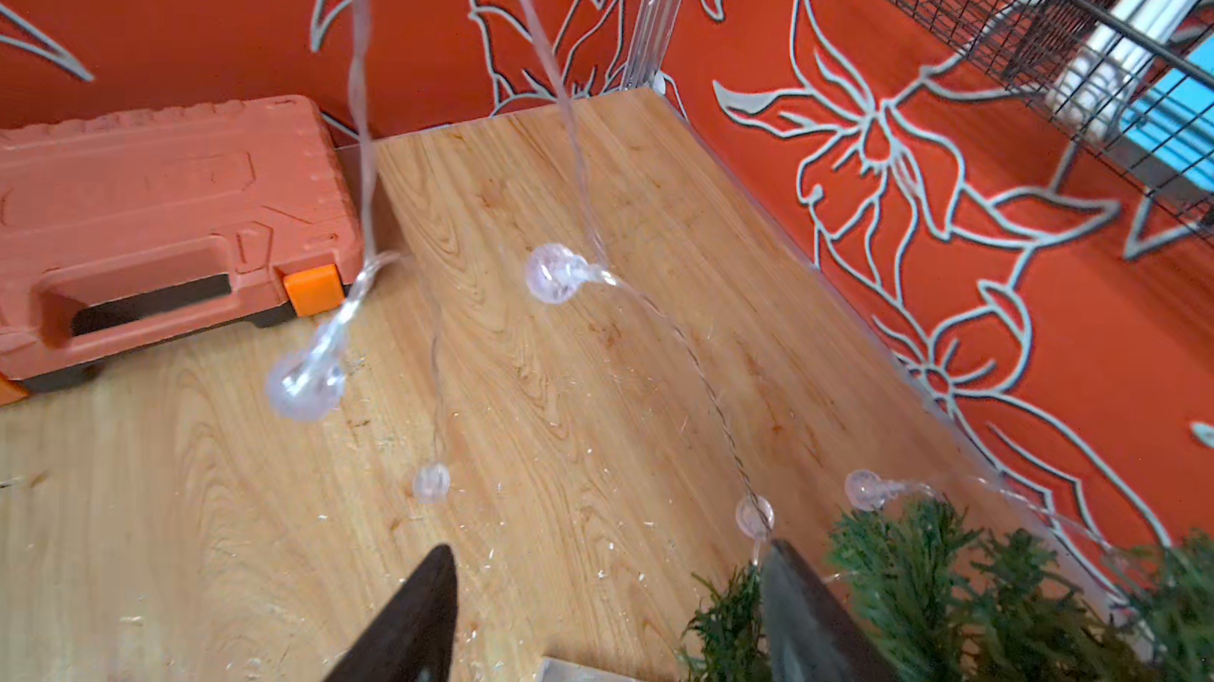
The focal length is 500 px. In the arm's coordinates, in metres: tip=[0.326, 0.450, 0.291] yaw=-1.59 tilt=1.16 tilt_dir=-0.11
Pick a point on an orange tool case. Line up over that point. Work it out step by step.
Orange tool case: at (104, 233)
Spot straight below the gripper: (512, 675)
Offset right in the image ≈ -0.307 m
Offset up in the image ≈ 0.213 m
Image right, in the arm's axes = (cos(yaw), sin(yaw)) = (cos(-1.59), sin(-1.59)) = (-0.019, -1.000)
Image up, in the arm's axes = (-sin(yaw), cos(yaw)) = (1.000, -0.019)
Move = offset right × image right + offset up × image up = -0.307 × (-0.019, -1.000) + 0.213 × (1.000, -0.019) = (0.219, 0.303) m
Goal = tip + move = (0.326, 0.450) + (0.219, 0.303) = (0.545, 0.753) m
Length of the move = √(0.219² + 0.303²) = 0.374 m
Already lined up (within 0.02 m)? 0.374 ≥ 0.02, so no
